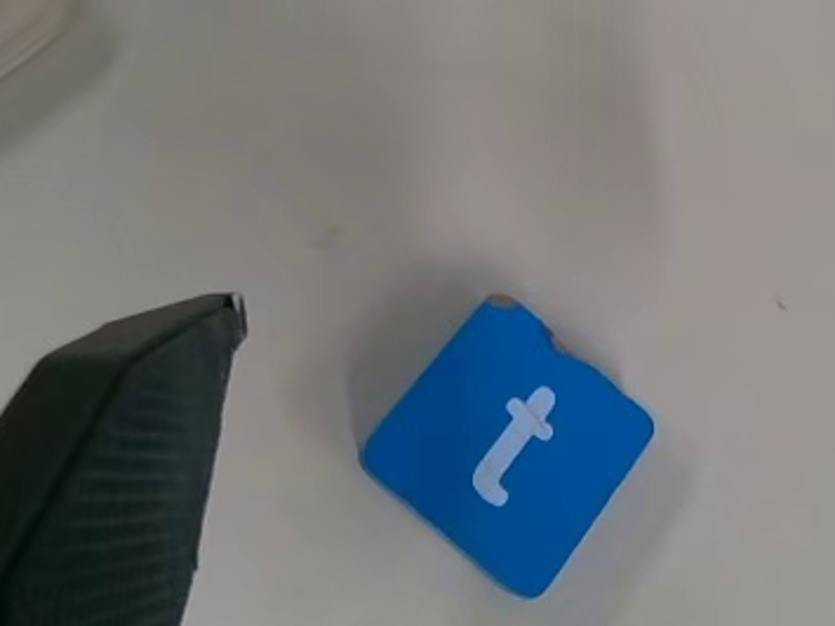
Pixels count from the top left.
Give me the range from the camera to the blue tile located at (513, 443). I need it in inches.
5.2
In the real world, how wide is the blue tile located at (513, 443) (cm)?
3.2
